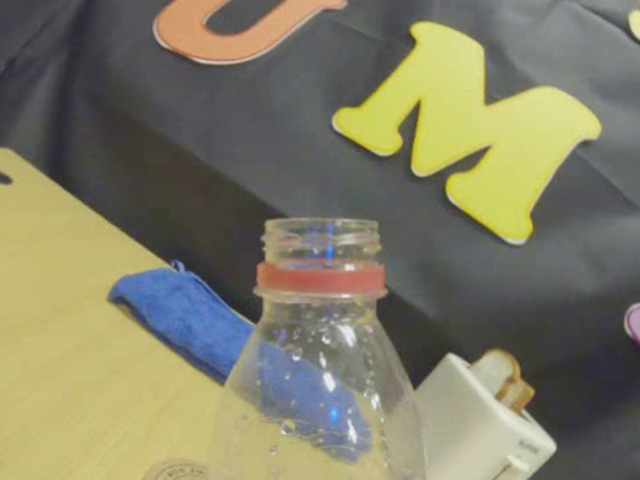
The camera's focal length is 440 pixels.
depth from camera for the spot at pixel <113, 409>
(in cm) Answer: 30.6 centimetres.
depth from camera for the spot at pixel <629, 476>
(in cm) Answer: 47.2 centimetres.
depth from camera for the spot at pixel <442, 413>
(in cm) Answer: 45.0 centimetres.
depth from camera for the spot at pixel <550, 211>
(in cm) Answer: 57.8 centimetres.
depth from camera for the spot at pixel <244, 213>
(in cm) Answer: 66.8 centimetres.
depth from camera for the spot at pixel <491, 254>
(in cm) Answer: 58.9 centimetres.
